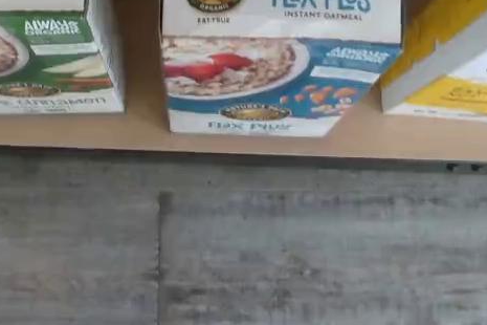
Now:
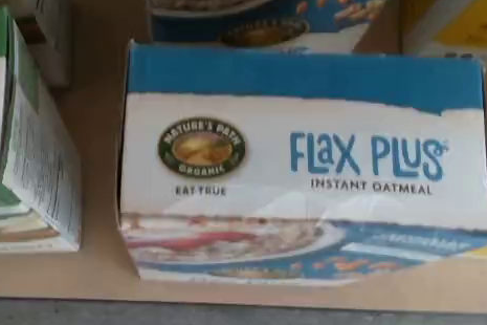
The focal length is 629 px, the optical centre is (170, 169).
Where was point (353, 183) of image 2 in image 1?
[311, 14]
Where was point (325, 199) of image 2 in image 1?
[293, 24]
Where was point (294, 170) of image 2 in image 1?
[274, 6]
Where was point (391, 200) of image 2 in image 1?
[336, 24]
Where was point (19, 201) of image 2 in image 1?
[93, 39]
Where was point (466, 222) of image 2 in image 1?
[385, 38]
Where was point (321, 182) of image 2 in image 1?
[290, 13]
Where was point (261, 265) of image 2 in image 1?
[259, 101]
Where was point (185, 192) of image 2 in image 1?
[204, 21]
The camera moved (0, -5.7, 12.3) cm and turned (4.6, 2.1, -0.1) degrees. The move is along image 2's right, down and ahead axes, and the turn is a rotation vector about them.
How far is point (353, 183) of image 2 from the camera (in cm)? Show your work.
Match in image 1: (311, 14)
Lens distortion: small
Without the rotation = (311, 14) rotated by (-4.6, -2.1, 0.1) degrees = (285, 68)
Shift in y = 68 - 183 = -115 px
Pixels from centre = 68 - 169 = -101 px
Depth = (focal length × move down - pixels from centre × move ahead) / shift = (629 × (-5.7) - (-101) × 12.3) / (-115) = (-3585.3 - (-1242.3)) / (-115) = -2343 / (-115) = 20.4 cm
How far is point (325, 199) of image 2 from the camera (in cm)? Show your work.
Match in image 1: (293, 24)
Lens distortion: small
Without the rotation = (293, 24) rotated by (-4.6, -2.1, 0.1) degrees = (268, 77)
Shift in y = 77 - 199 = -122 px
Pixels from centre = 77 - 169 = -92 px
Depth = (focal length × move down - pixels from centre × move ahead) / shift = (629 × (-5.7) - (-92) × 12.3) / (-122) = (-3585.3 - (-1131.6)) / (-122) = -2453.7 / (-122) = 20.1 cm
